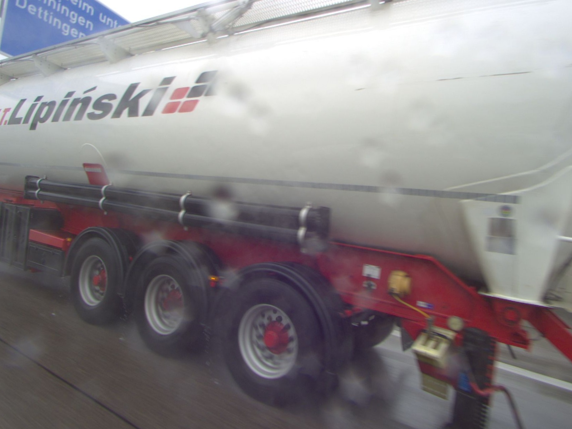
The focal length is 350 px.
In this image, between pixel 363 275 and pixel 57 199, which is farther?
pixel 57 199

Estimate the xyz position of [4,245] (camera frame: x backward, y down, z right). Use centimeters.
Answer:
(-643, 54, -507)

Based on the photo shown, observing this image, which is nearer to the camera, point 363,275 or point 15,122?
point 363,275

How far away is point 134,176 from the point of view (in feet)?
13.8

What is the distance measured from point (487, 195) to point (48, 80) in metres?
6.23

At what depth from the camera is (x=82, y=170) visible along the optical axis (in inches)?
191

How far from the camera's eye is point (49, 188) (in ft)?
18.7

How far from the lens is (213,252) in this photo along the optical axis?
3.87 m

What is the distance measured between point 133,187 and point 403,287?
10.8ft

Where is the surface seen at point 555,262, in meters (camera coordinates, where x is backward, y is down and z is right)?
(-2.21, 0.29, 1.71)

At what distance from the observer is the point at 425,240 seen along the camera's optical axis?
2594mm

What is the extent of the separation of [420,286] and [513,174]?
1.03m

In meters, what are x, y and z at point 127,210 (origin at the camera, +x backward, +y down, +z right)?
(-4.37, -0.05, -1.95)

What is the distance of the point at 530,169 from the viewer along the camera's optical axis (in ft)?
7.06

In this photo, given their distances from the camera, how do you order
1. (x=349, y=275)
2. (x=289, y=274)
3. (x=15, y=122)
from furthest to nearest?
1. (x=15, y=122)
2. (x=289, y=274)
3. (x=349, y=275)

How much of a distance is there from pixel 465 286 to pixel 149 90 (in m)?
3.72

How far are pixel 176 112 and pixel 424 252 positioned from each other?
289cm

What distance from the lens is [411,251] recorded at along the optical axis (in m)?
2.64

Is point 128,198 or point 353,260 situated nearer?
point 353,260

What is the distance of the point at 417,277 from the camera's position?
8.94 ft

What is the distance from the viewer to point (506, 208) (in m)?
2.18

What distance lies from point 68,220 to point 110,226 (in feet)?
1.76

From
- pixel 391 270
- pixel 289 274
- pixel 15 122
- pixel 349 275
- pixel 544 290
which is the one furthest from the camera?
pixel 15 122
